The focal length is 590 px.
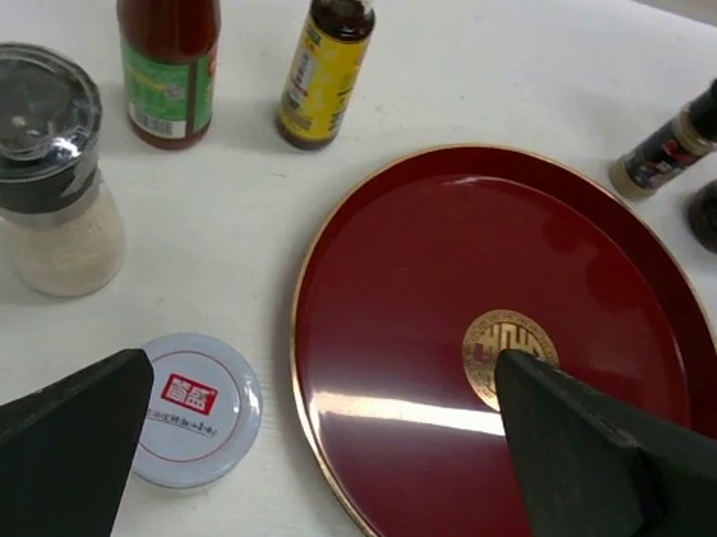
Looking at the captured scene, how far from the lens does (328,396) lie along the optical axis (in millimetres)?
344

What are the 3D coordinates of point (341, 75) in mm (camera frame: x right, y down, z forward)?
(-10, -111, 346)

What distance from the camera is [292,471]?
32.5 cm

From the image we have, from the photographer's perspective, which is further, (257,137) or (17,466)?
(257,137)

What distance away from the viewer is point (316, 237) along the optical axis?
35.5 centimetres

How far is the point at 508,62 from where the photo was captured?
0.50m

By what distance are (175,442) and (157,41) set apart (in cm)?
19.8

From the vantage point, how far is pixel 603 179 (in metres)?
0.48

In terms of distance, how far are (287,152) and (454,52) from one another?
0.18 m

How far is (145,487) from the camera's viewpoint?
0.982 ft

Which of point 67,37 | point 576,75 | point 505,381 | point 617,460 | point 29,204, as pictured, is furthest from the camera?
point 576,75

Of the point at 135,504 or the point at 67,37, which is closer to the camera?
the point at 135,504

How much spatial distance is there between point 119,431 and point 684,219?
49.1 cm

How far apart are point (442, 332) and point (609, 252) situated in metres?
0.16

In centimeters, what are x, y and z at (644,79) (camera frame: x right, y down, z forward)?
(25.8, -17.0, 54.8)

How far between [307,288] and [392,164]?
0.10 m

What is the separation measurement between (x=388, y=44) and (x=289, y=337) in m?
0.26

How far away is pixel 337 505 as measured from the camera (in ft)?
1.06

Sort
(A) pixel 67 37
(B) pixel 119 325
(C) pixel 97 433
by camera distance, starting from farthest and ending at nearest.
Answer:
1. (A) pixel 67 37
2. (B) pixel 119 325
3. (C) pixel 97 433

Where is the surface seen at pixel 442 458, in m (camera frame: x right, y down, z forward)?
(0.050, 0.114, 0.350)

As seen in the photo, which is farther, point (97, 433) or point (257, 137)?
point (257, 137)

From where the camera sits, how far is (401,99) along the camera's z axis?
1.490 ft

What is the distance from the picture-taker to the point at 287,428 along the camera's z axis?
334 mm
